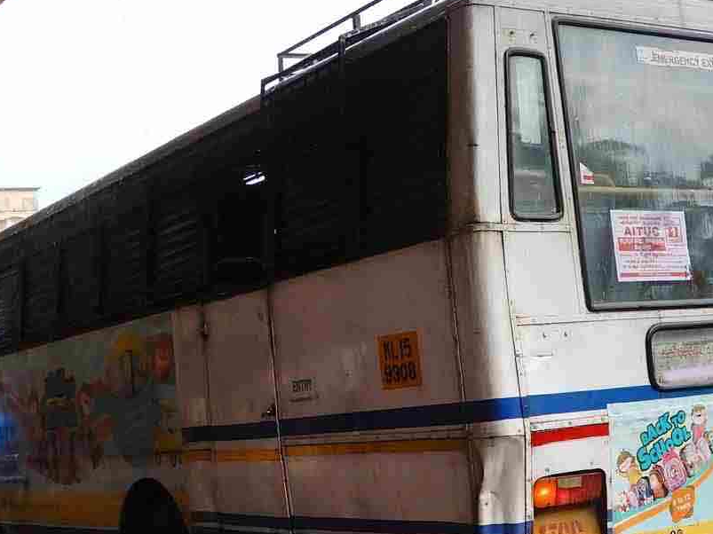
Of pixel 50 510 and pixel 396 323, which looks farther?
pixel 50 510

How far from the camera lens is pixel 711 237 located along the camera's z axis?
5.97 meters

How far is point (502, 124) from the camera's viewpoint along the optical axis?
5.53 metres

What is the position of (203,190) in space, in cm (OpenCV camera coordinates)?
(-85, -43, 759)

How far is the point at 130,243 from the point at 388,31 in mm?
3124

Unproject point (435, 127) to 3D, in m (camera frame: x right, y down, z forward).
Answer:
(0.33, -0.59, 5.64)

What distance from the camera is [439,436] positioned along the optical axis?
217 inches

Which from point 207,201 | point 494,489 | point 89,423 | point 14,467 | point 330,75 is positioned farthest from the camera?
point 14,467

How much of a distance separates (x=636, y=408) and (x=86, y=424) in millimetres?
4663

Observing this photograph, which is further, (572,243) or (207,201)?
(207,201)

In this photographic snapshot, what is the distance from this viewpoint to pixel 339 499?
20.5 feet

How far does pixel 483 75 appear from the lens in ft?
18.1

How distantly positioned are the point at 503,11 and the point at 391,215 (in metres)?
1.00

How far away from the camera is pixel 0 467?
11.1 metres

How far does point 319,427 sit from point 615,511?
155cm

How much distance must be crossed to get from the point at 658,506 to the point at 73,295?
515 centimetres

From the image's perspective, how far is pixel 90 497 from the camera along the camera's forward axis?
9.16m

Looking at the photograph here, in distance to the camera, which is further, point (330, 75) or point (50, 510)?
point (50, 510)

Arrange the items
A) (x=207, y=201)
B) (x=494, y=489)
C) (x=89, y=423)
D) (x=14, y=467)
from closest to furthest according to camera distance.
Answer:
(x=494, y=489) → (x=207, y=201) → (x=89, y=423) → (x=14, y=467)

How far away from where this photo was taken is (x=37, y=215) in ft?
34.4

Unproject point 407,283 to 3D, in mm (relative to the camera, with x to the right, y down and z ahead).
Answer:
(221, 70, 5700)

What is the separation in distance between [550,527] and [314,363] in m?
1.53

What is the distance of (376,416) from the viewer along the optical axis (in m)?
5.92
